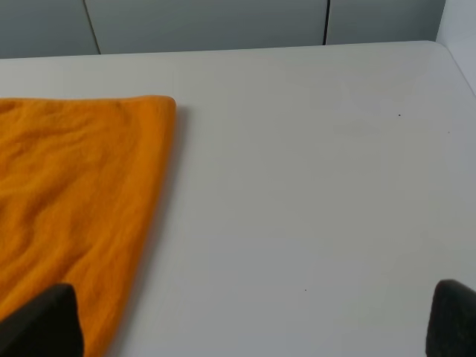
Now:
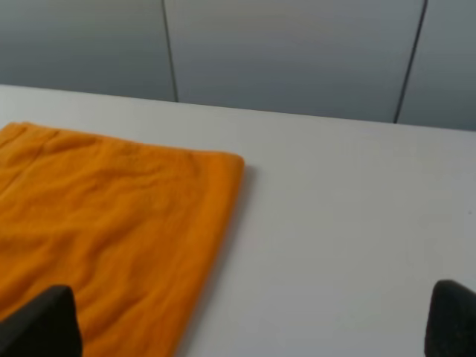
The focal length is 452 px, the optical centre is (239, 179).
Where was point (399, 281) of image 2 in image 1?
[341, 190]
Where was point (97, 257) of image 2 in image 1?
[34, 220]
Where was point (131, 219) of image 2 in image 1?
[64, 176]
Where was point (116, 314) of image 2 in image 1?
[62, 271]
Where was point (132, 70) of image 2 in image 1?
[47, 30]
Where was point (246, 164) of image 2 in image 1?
[178, 105]
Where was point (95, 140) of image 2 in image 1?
[14, 105]
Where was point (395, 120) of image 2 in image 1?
[324, 42]
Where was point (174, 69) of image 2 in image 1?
[91, 22]
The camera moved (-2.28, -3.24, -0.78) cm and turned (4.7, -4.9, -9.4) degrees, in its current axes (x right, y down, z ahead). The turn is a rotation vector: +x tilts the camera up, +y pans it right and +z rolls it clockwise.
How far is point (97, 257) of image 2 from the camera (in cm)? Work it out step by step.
Match in image 1: (34, 220)
Lens distortion: small
Corrected for the turn = (34, 220) rotated by (-4.7, 4.9, 9.4) degrees = (71, 225)
Parallax in y = 225 - 257 = -32 px
Pixels from centre = 225 - 179 = 46 px
Depth = (focal length * move down - pixels from centre * move ahead) / parallax = (452 * (-3.24) - 46 * (-0.78)) / (-32) = (-1464.48 - (-35.88)) / (-32) = -1428.6 / (-32) = 44.6 cm
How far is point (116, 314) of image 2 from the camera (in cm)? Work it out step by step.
Match in image 1: (62, 271)
Lens distortion: small
Corrected for the turn = (62, 271) rotated by (-4.7, 4.9, 9.4) degrees = (87, 280)
Parallax in y = 280 - 314 = -34 px
Pixels from centre = 280 - 179 = 101 px
Depth = (focal length * move down - pixels from centre * move ahead) / parallax = (452 * (-3.24) - 101 * (-0.78)) / (-34) = (-1464.48 - (-78.78)) / (-34) = -1385.7 / (-34) = 40.8 cm
